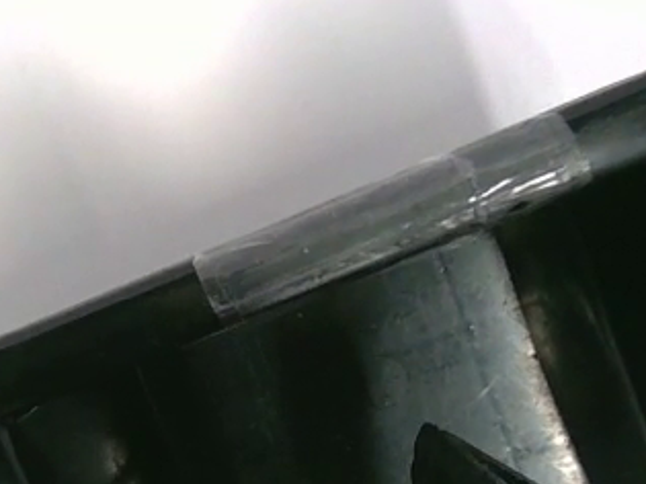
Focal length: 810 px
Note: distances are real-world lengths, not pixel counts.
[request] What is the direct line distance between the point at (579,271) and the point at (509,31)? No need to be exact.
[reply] around 0.08m
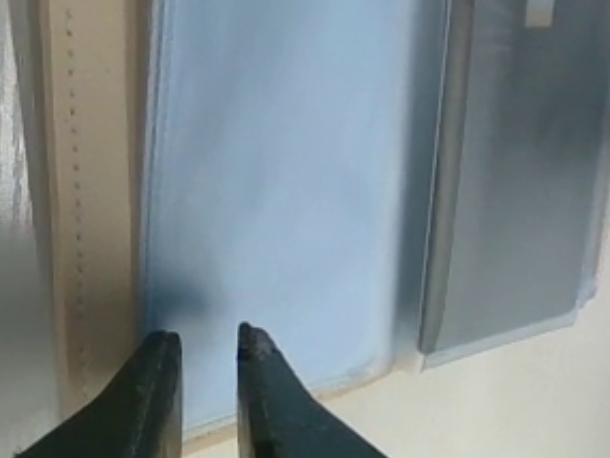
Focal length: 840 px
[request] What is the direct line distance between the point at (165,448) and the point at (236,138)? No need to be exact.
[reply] around 0.06m
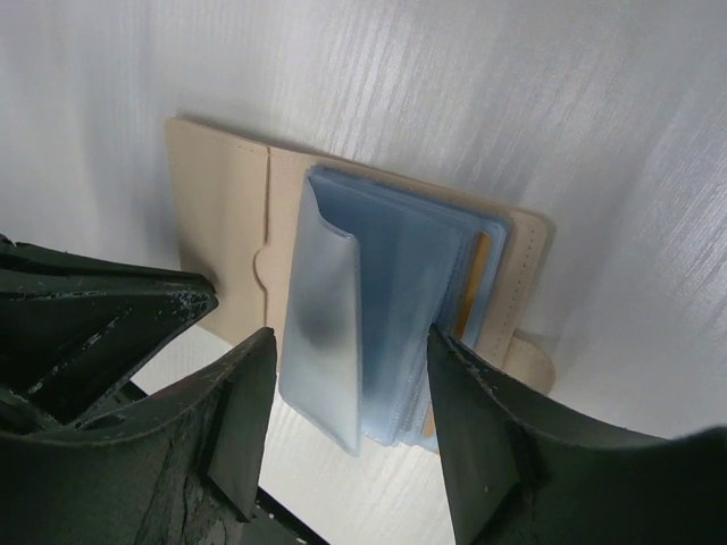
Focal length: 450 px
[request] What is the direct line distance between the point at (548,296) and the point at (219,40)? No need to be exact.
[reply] around 0.15m
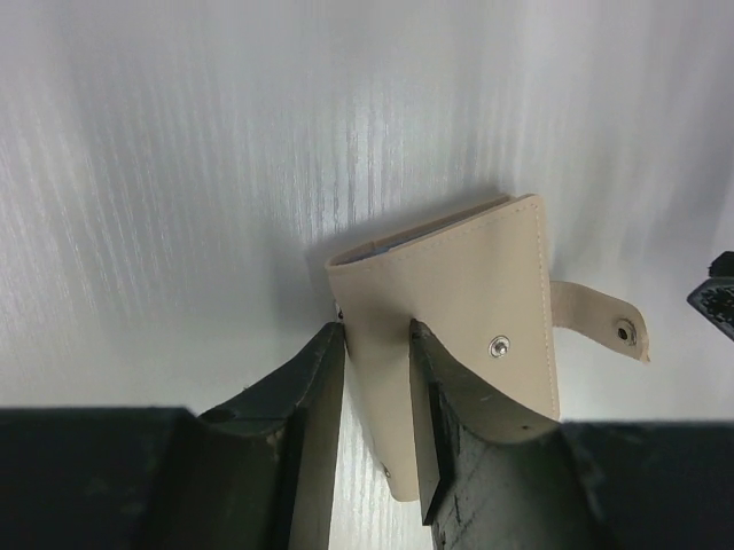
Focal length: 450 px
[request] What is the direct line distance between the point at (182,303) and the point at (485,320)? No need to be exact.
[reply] around 0.10m
